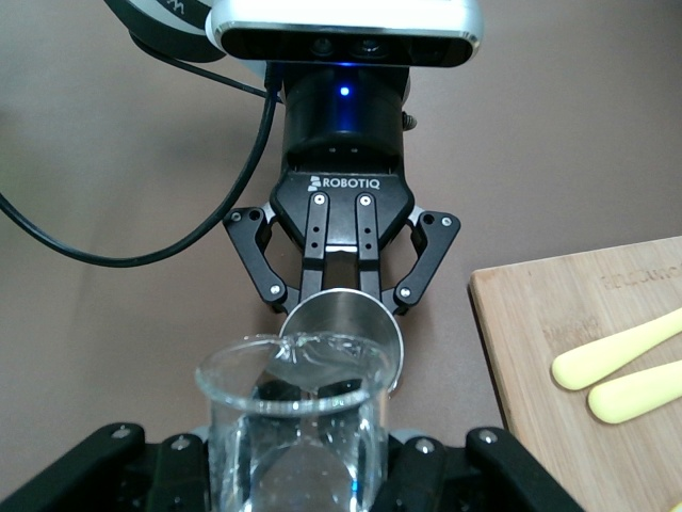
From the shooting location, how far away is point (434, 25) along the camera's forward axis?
160mm

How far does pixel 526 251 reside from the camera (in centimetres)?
32.1

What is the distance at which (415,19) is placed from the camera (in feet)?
0.525

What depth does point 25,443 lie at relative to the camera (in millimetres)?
311

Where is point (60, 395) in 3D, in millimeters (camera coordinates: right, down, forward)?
(-226, 109, 325)

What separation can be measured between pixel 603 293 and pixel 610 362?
5.0 cm

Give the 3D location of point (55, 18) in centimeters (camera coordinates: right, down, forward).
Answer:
(-42.9, -35.7, 61.1)

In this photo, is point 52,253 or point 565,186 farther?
point 52,253

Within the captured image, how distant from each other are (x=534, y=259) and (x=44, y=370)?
40.5 cm

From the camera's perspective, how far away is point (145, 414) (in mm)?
307

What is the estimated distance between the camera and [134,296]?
358 mm

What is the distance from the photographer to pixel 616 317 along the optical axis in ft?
0.882

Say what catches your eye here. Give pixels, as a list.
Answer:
- beaker (293, 427)

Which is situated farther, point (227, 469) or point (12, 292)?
point (12, 292)

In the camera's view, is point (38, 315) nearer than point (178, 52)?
No

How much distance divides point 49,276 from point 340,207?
325mm

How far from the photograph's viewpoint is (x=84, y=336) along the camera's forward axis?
347 mm

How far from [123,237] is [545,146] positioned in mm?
399
